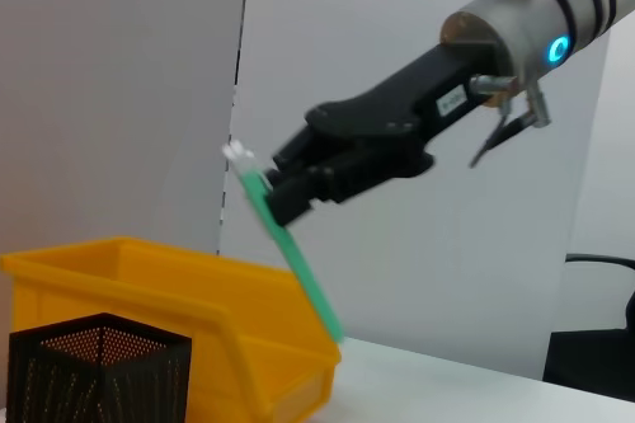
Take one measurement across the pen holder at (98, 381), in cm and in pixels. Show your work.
Actual size ≈ 9.5 cm
Edges: (8, 406), (183, 422)
Size in pixels = sqrt((183 - 8)^2 + (422 - 406)^2) = 176 px
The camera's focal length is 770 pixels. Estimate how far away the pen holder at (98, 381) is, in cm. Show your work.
Distance = focal length * actual size / size in pixels = 770 * 9.5 / 176 = 41.6 cm
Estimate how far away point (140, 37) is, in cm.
71.4
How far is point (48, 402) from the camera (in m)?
0.417
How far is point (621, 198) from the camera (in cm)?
247.9
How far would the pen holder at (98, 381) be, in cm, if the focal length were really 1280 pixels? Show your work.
Distance = focal length * actual size / size in pixels = 1280 * 9.5 / 176 = 69.1 cm
